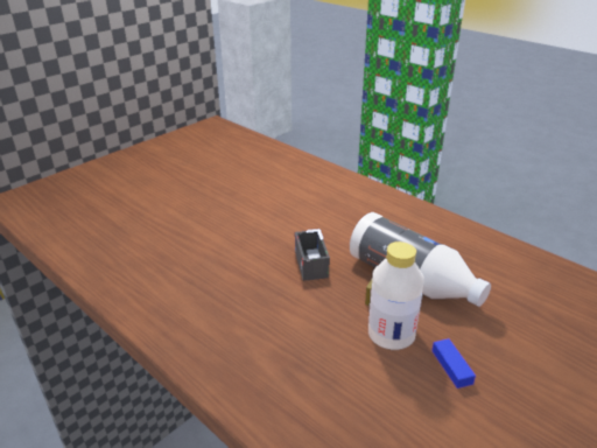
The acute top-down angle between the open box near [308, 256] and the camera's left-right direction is 80 deg.
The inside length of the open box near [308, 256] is 2.4 in.
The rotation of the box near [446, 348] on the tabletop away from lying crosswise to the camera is 74 deg.
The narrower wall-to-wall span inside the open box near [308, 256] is 1.2 in.
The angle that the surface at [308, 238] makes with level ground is 89 deg.
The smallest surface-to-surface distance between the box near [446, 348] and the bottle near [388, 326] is 0.9 in.
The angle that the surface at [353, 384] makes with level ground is 0 deg.
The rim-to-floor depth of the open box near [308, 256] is 1.2 in.
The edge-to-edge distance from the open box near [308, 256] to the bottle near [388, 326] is 3.7 in.
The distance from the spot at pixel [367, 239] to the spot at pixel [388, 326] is 5.6 in.
